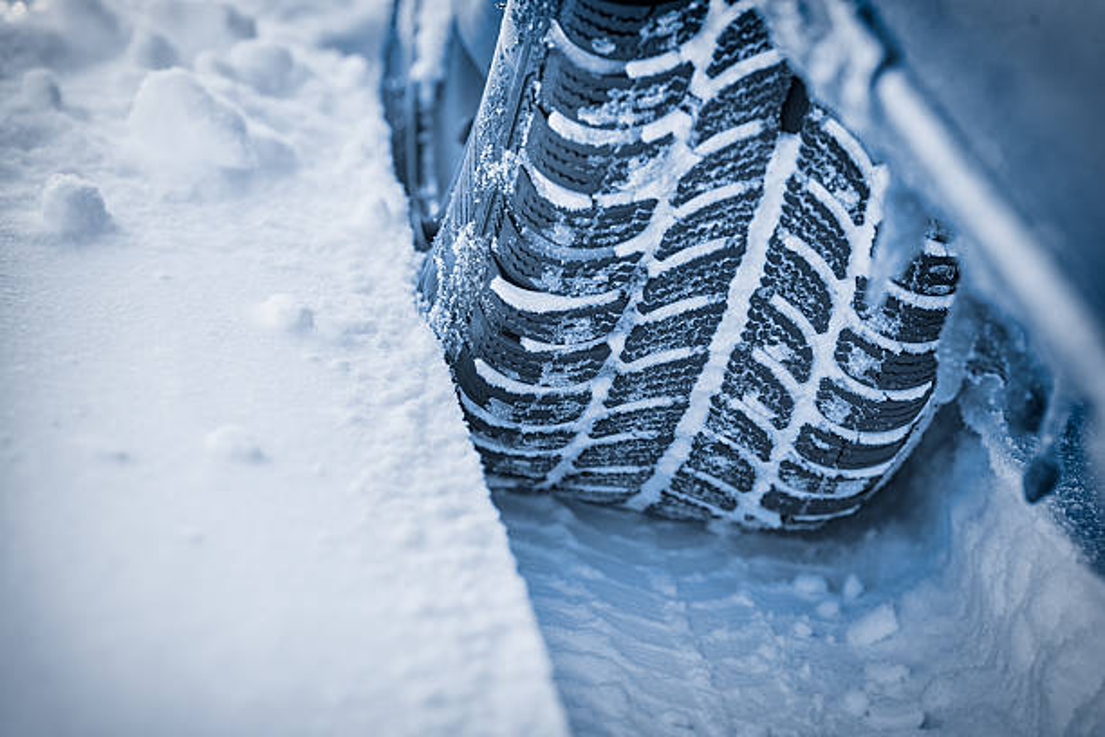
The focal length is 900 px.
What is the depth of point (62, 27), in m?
0.561
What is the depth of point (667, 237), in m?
0.341
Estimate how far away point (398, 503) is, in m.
0.323
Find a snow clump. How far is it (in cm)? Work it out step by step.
Location: (188, 125)
Edge pixels: (136, 94), (253, 165)
Span in the image = sqrt((253 - 136)**2 + (165 - 94)**2) = 137 px
Actual span ~ 7.0 cm
Distance = focal length * actual span / span in the image = 900 * 7.0 / 137 = 46.0 cm
